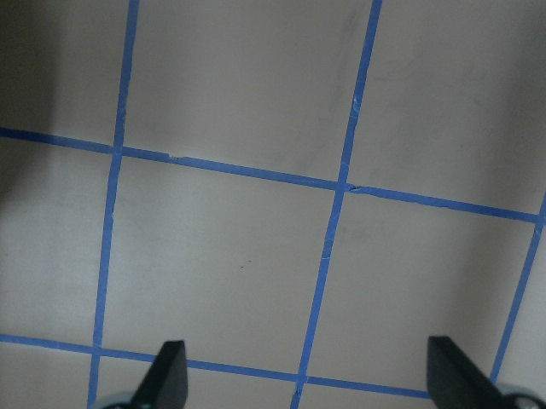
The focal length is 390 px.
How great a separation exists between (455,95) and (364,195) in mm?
148

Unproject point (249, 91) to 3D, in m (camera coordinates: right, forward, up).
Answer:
(-0.031, 0.422, 0.118)

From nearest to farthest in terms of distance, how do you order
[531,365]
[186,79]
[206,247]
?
[186,79] → [206,247] → [531,365]

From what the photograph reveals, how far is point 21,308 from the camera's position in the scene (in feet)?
1.492

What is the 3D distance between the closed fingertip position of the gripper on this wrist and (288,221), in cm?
29.2

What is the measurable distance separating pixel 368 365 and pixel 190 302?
0.760 ft

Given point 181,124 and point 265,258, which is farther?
point 265,258

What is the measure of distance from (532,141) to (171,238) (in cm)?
42.3

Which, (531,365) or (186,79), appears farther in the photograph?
(531,365)

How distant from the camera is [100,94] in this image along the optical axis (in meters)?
0.415

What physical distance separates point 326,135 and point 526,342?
1.188 feet

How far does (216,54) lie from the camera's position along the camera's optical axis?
0.414 m

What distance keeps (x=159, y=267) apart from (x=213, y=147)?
0.152 metres

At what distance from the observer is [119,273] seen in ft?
1.483

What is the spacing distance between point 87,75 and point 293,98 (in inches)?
8.54

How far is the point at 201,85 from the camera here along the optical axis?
16.48 inches

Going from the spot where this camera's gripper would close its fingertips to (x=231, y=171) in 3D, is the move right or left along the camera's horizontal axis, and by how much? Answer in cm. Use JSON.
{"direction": "left", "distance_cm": 6.2}

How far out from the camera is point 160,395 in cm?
11.3

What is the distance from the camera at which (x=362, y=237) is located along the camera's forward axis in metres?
0.456

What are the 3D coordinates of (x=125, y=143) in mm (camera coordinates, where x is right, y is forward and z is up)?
(-165, 426, 63)

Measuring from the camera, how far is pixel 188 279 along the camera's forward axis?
457mm

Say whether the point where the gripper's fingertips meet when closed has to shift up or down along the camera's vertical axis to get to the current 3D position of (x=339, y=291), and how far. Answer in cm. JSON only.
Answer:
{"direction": "down", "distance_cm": 4.7}

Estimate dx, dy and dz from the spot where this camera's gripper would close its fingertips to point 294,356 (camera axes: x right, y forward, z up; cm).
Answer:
(0.9, 32.0, -12.9)

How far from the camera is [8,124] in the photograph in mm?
417

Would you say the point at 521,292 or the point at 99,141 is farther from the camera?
the point at 521,292

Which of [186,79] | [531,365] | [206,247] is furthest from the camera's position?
[531,365]

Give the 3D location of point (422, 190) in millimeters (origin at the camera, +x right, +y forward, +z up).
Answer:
(165, 449, 13)
